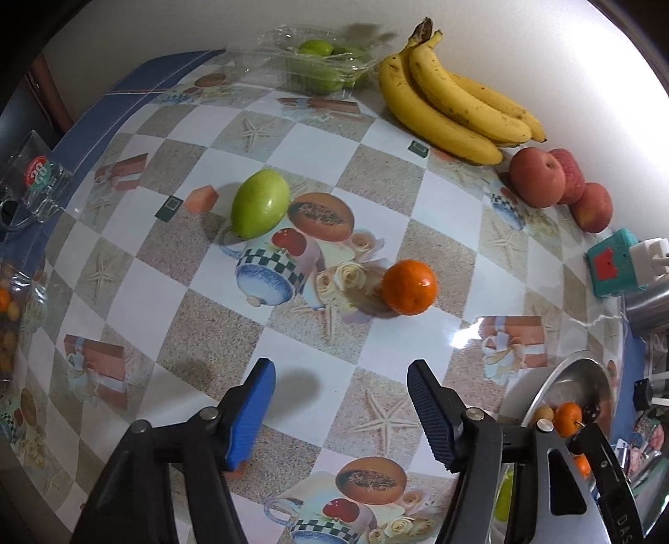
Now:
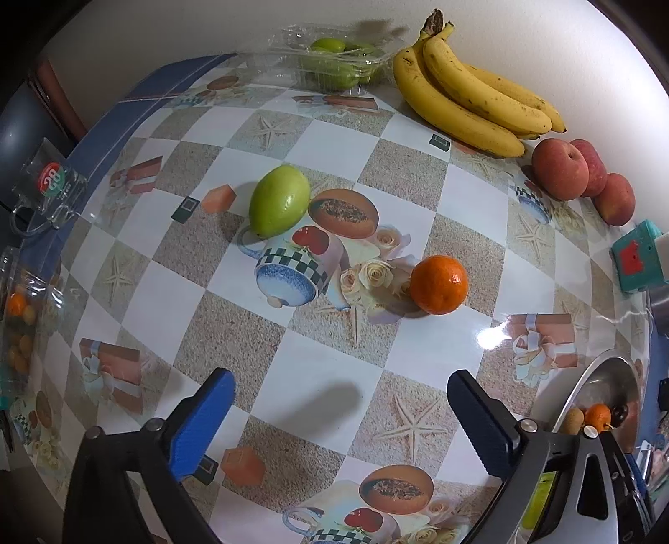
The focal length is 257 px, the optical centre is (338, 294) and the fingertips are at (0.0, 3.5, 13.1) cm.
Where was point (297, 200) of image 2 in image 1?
[277, 203]
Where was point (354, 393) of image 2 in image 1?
[329, 388]
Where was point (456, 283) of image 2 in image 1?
[426, 286]
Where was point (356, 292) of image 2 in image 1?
[331, 292]
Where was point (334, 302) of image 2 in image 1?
[310, 302]
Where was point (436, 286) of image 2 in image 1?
[406, 289]
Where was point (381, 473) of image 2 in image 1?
[356, 465]
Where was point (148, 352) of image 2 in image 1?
[132, 348]
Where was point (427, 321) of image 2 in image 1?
[398, 321]
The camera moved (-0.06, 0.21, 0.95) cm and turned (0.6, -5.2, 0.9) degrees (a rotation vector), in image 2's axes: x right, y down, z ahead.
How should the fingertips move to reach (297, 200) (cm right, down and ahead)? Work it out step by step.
In image 1: (277, 203)
Lens distortion: small
Without the rotation = (277, 203) rotated by (-0.6, 5.2, -0.9) degrees = (300, 208)
Shift in y = 208 - 200 = 8 px, too small to triangulate
Depth: about 15.5 cm
Right of the camera: about -2.7 cm
Down from the camera: about -6.0 cm
Offset = (right, down, depth) - fingertips = (-2.7, -6.0, 15.5) - (0.0, 3.5, 13.1) = (-2.7, -9.5, 2.4) cm
If I closed now, would that point be between the fingertips? no
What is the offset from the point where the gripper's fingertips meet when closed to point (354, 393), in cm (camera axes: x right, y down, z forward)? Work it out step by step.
In image 1: (329, 388)
Lens distortion: small
Without the rotation = (329, 388) rotated by (-0.6, 5.2, -0.9) degrees = (354, 391)
Shift in y = 391 - 393 = -2 px, too small to triangulate
Depth: about 15.2 cm
Right of the camera: about 1.0 cm
Down from the camera: about 6.1 cm
Offset = (right, down, depth) - fingertips = (1.0, 6.1, 15.2) - (0.0, 3.5, 13.1) = (1.0, 2.6, 2.1) cm
If I closed now, would that point be between the fingertips? no
